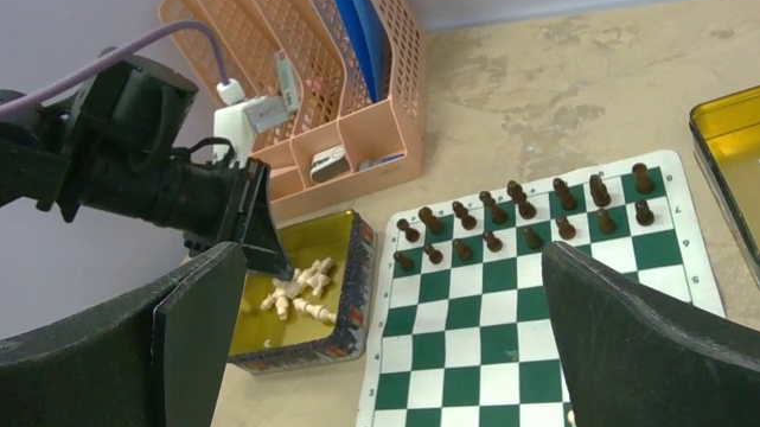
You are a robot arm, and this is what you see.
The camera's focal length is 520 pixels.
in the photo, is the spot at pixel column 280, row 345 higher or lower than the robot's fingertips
Lower

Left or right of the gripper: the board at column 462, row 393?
Right

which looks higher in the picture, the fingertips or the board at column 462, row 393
The fingertips

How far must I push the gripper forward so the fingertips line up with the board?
Roughly 2.9 in

